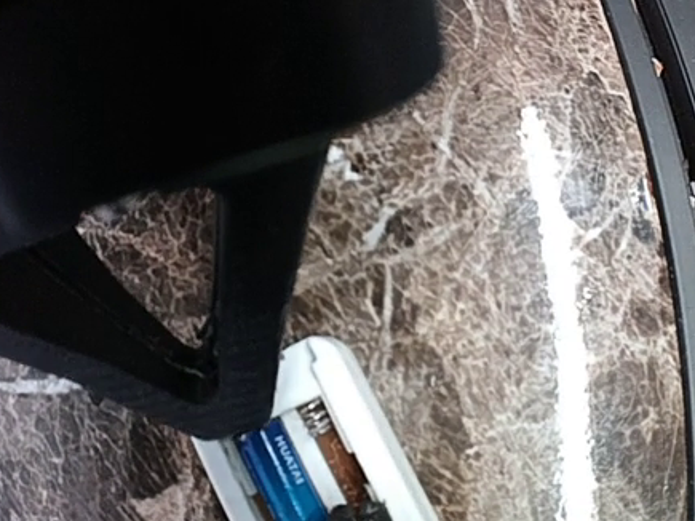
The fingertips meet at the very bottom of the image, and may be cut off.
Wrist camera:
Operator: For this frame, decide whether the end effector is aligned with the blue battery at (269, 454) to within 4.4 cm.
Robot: Yes
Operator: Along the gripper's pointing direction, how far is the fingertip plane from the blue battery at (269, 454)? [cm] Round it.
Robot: Around 1 cm to go.
